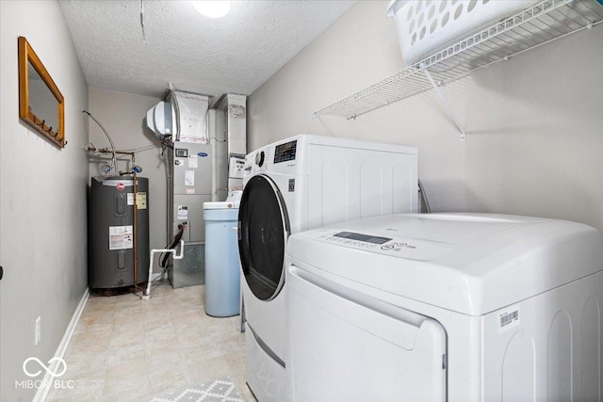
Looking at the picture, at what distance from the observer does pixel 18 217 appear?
134cm

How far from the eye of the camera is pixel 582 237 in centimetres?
74

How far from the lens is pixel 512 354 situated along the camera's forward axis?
57 cm

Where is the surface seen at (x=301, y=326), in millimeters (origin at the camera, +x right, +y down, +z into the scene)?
(-1, 383, 929)

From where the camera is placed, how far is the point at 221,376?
1817 mm

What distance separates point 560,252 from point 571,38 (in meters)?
0.90

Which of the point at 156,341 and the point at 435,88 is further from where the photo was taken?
the point at 156,341

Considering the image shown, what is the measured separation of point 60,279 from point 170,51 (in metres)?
2.11

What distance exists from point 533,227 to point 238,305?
96.1 inches

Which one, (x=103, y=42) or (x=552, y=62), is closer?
(x=552, y=62)

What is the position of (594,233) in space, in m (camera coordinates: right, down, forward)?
(0.76, 0.09, 0.79)

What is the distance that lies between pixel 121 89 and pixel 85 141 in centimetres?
90

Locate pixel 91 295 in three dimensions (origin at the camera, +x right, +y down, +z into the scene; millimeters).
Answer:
(-2279, 1024, 3309)

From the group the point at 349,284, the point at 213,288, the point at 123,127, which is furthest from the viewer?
the point at 123,127

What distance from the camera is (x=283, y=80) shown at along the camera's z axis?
3.16 metres

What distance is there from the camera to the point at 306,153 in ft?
3.91

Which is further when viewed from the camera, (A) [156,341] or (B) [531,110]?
(A) [156,341]

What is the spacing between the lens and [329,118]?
7.92ft

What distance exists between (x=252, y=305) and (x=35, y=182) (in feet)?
4.27

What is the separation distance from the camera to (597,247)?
0.78 meters

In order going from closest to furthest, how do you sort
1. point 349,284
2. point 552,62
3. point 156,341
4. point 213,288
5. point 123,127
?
point 349,284, point 552,62, point 156,341, point 213,288, point 123,127

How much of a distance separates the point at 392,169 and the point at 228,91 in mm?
3058

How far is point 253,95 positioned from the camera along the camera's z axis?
3.91 metres
